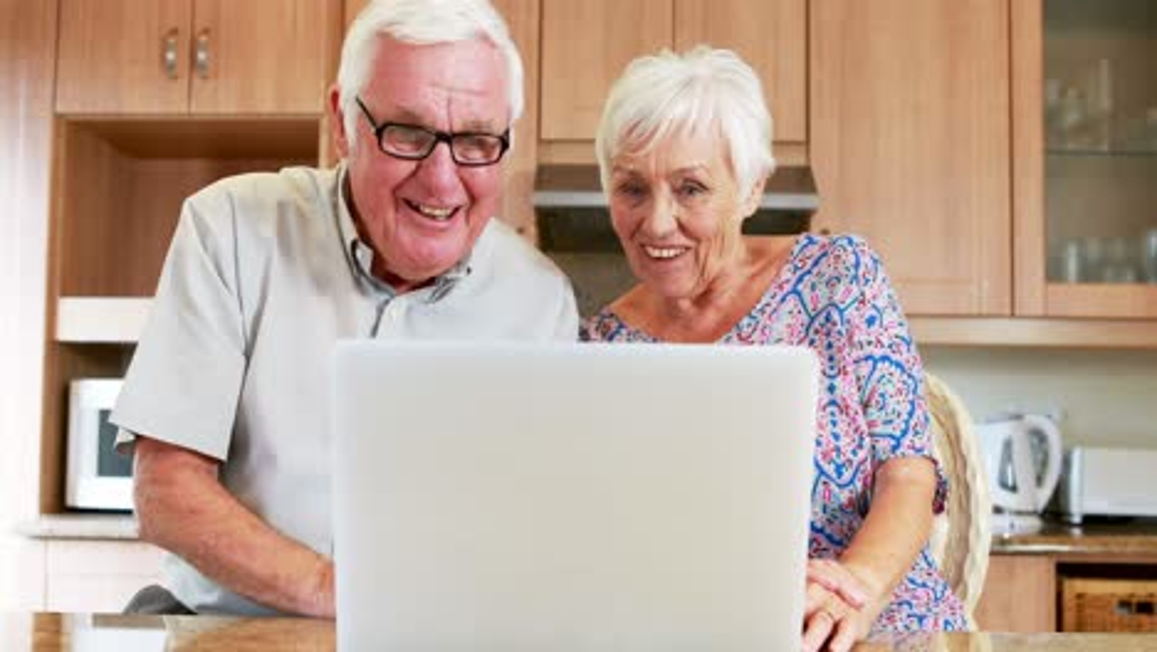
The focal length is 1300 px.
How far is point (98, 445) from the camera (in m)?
2.70
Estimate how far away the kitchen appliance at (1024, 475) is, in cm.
263.3
